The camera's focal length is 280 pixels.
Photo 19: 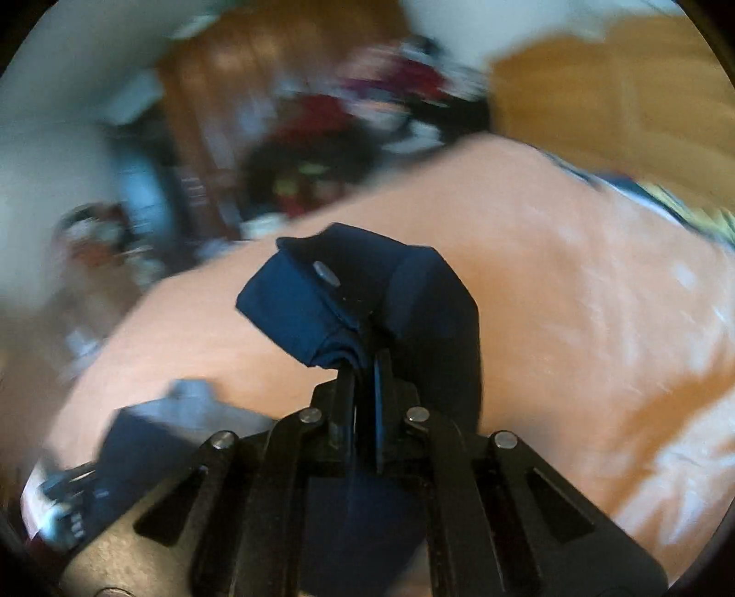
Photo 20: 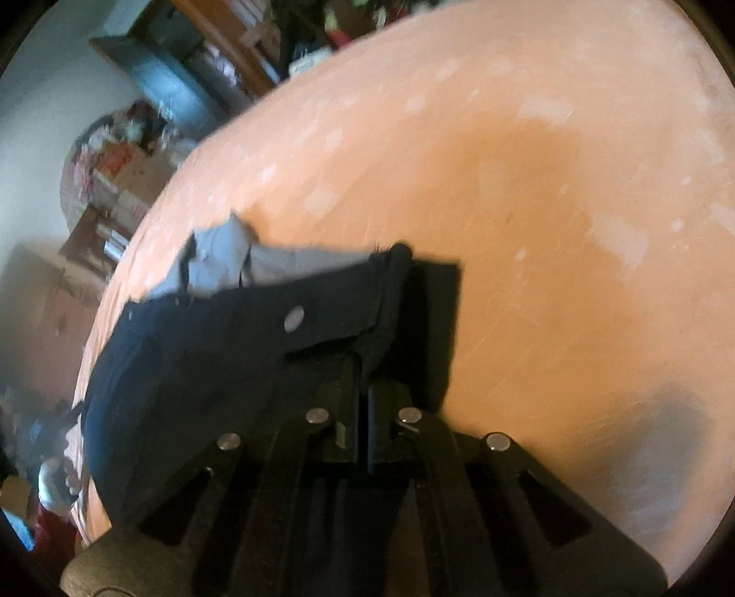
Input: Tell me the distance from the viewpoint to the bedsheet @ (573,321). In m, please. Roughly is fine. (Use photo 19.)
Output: 0.25 m
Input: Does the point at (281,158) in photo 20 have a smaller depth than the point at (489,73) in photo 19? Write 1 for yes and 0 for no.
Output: 1
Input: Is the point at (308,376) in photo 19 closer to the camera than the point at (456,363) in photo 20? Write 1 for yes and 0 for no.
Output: 0
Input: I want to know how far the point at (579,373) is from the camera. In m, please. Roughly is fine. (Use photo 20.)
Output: 0.08 m
